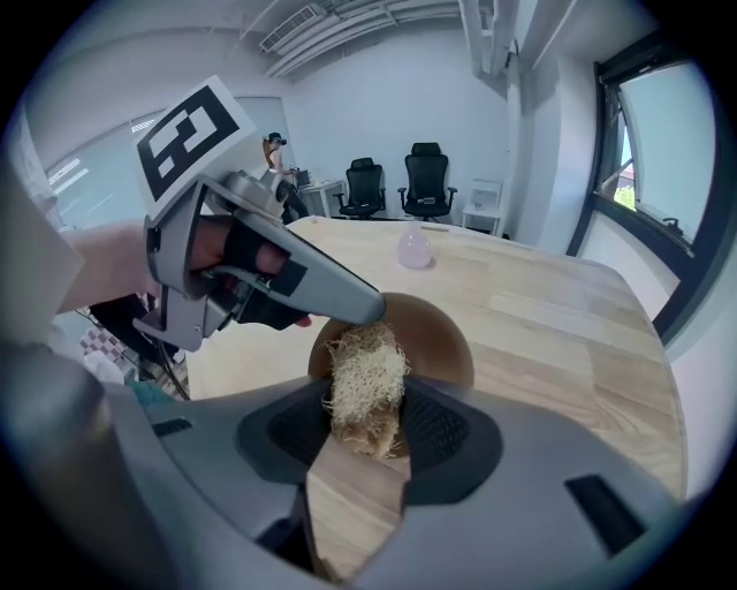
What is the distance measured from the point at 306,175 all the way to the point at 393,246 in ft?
8.484

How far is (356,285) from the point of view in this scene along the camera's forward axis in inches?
4.01

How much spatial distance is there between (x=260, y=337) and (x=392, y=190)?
2.559m

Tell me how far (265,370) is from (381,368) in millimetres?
220

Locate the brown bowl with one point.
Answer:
[438,334]

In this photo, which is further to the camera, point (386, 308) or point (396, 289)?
point (396, 289)

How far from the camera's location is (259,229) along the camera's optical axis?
72 millimetres

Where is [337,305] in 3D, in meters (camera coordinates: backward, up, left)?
(-0.101, -0.008, 0.018)

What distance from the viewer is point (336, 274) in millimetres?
94

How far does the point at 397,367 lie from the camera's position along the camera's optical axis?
96 millimetres

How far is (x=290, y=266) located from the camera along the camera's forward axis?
0.082 m

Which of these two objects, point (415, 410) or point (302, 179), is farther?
point (302, 179)

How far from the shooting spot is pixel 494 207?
165.8 centimetres

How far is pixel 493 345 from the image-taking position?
208 millimetres

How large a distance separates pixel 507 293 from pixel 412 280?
0.611ft

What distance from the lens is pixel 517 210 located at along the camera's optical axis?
4.796 ft

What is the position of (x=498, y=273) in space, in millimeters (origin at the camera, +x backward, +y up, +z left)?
(-325, 39, -279)

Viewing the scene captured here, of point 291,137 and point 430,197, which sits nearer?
point 430,197
